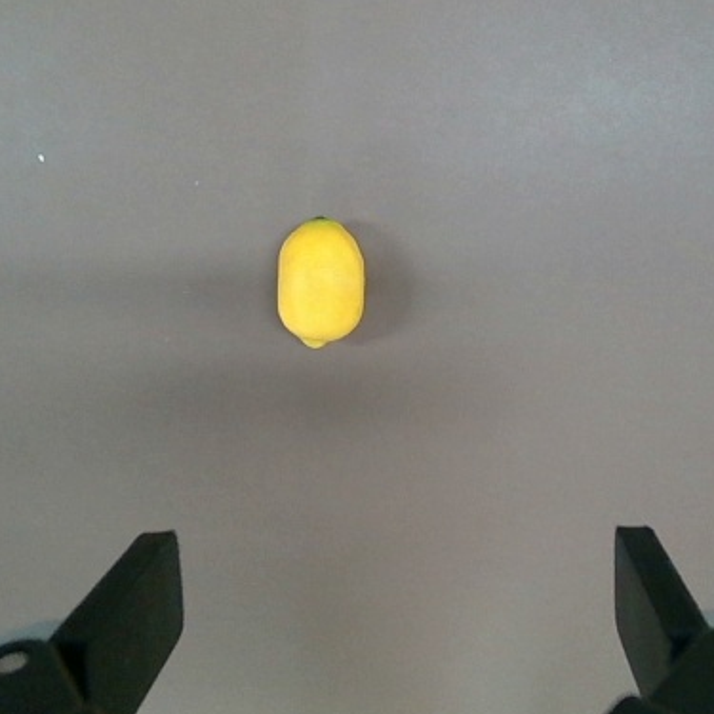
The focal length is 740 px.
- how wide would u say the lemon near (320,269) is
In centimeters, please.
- 5.9 cm
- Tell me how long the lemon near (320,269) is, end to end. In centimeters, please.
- 9.1 cm
